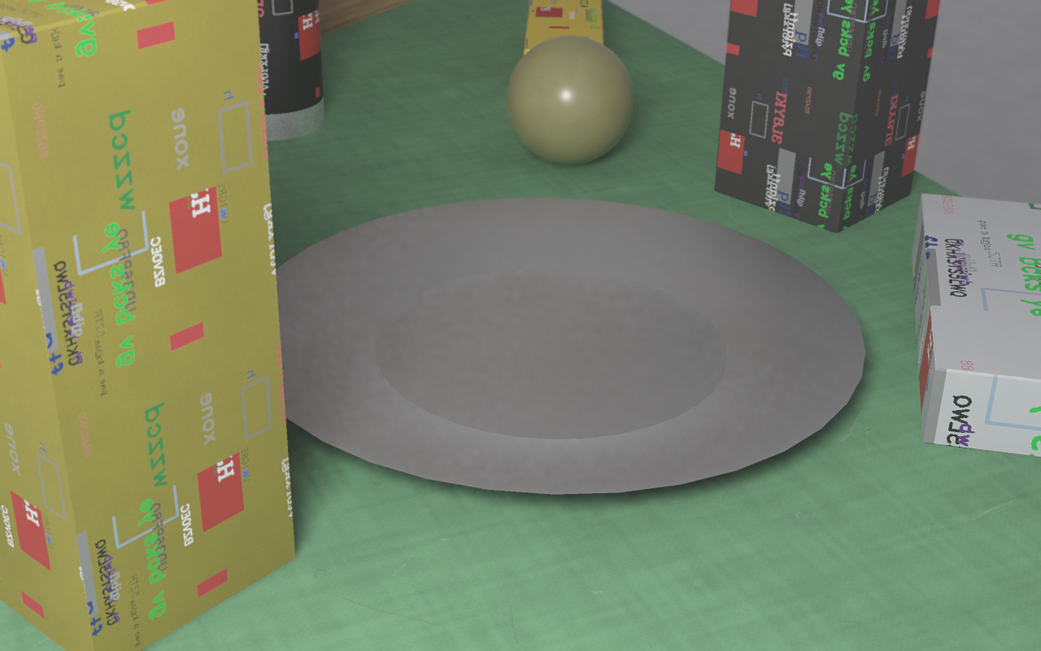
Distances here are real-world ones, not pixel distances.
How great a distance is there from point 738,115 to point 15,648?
0.43 meters

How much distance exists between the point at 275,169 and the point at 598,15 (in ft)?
0.77

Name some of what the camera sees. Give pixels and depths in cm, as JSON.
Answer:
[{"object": "ball", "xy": [569, 99], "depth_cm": 72.7}]

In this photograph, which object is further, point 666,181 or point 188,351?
point 666,181

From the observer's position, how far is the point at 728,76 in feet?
2.33

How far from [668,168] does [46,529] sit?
0.44m

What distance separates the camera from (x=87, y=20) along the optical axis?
34.3 centimetres

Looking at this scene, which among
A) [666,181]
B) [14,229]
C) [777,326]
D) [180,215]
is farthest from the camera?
[666,181]

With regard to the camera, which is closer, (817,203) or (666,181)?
(817,203)

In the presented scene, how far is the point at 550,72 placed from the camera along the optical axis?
730mm

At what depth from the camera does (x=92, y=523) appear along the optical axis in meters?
0.39

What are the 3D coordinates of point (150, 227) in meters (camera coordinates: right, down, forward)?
(-0.096, -0.025, 0.377)

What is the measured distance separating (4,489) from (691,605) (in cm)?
20.7

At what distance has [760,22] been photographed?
0.69m

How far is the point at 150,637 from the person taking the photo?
1.397 ft

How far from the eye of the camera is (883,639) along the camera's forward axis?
436 mm

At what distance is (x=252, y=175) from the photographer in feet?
1.31

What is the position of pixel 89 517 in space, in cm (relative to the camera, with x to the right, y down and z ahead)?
(-11.7, 5.2, 39.3)
